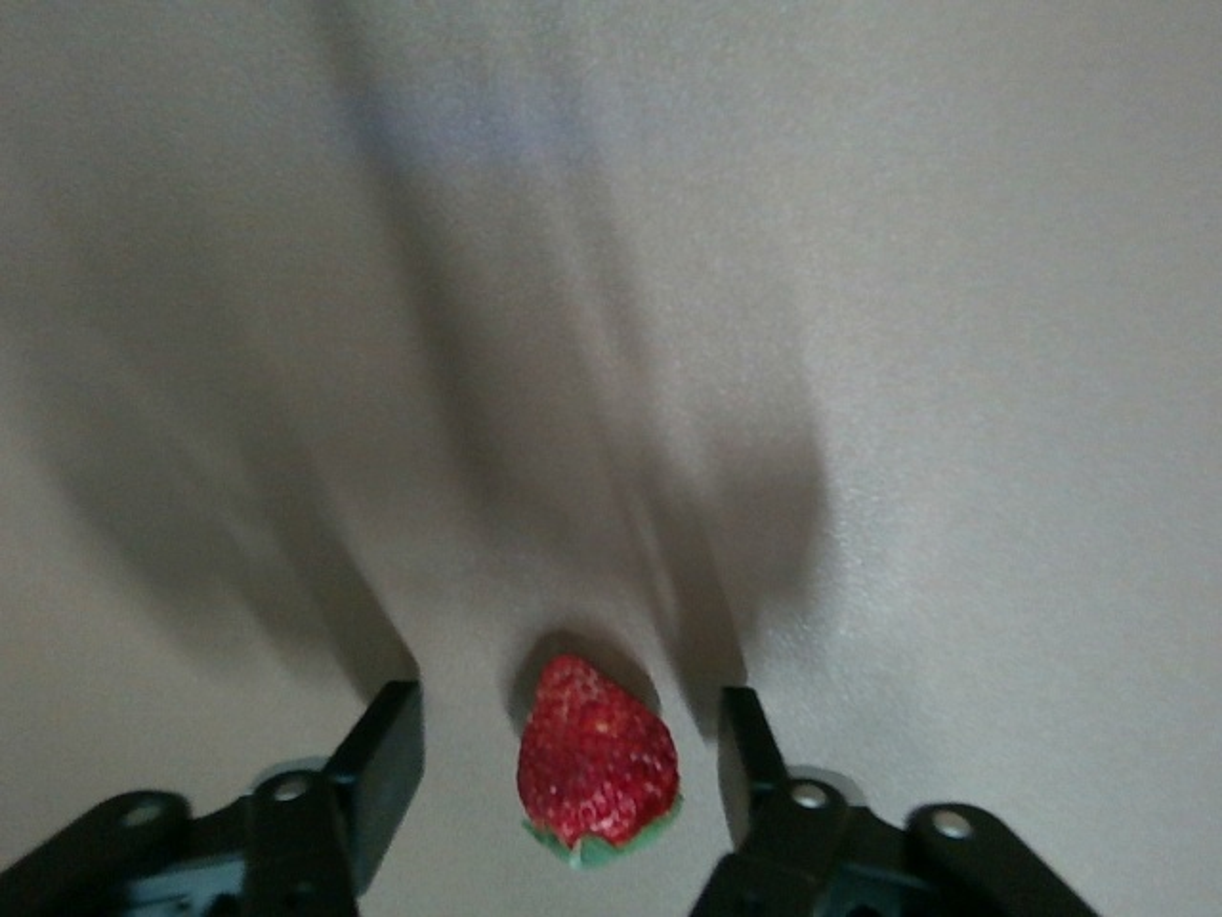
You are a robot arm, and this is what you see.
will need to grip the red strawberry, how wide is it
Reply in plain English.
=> Looks like 1.2 in.
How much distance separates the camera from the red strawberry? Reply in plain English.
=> About 5.2 in.
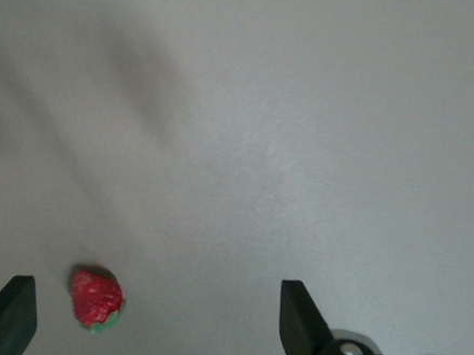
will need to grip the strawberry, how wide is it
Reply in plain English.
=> Looks like 1.2 in.
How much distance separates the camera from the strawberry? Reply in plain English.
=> About 9.7 in.
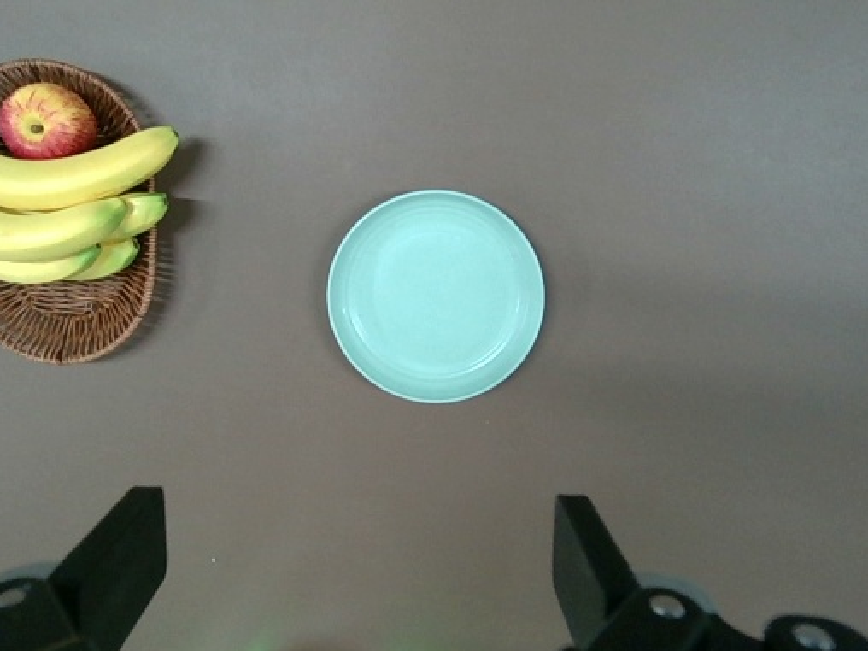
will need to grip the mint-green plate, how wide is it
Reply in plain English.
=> Looks like 7.9 in.
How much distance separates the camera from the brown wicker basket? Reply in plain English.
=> About 25.5 in.
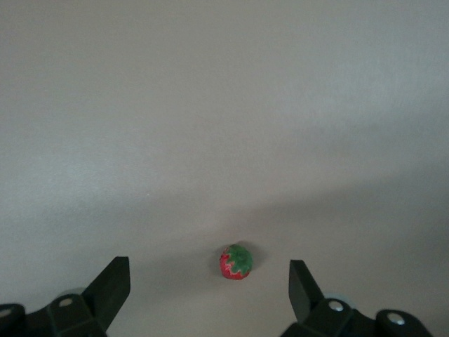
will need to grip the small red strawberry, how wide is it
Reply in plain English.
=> Looks like 1.2 in.
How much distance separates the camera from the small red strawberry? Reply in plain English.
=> About 9.8 in.
